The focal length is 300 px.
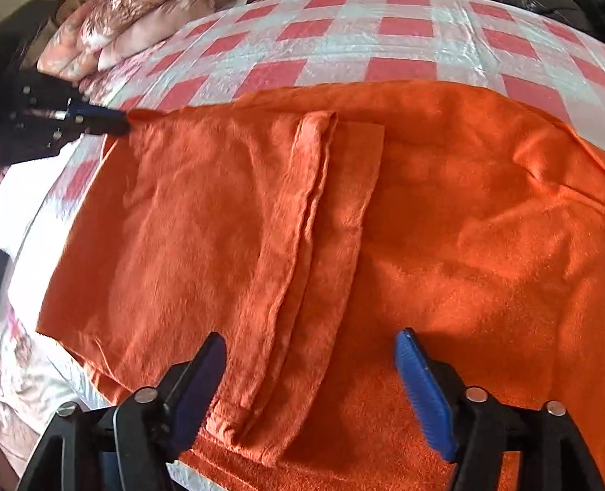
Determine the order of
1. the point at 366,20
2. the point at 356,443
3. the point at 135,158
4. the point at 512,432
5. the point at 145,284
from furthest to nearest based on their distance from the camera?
the point at 366,20
the point at 135,158
the point at 145,284
the point at 356,443
the point at 512,432

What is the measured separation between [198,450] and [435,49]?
13.46 inches

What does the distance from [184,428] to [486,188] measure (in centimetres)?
15.8

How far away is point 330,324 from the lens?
4.91 inches

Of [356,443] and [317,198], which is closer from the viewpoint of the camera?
[356,443]

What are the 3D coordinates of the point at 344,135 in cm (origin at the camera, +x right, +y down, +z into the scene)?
(2.3, -6.2, 15.5)

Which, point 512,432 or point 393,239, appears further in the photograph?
point 393,239

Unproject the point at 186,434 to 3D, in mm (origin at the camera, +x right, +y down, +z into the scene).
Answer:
(-34, 54, 67)

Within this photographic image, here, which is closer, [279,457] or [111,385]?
[279,457]

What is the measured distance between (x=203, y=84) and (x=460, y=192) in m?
0.275

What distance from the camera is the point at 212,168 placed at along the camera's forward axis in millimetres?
175

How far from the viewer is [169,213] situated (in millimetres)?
175

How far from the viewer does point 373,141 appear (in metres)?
0.149

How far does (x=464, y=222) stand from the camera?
0.402ft

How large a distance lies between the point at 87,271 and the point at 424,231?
229mm

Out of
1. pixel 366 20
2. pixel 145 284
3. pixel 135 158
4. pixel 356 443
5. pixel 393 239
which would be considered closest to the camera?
pixel 356 443

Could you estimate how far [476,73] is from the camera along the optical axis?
18.1 cm

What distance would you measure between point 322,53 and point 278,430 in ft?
0.962

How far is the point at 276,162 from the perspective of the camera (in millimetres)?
165

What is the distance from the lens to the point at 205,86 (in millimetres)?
266

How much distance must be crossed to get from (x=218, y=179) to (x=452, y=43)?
250 millimetres

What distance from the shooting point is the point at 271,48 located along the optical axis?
10.59 inches

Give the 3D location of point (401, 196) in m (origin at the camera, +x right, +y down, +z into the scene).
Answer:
(0.048, -0.024, 0.138)
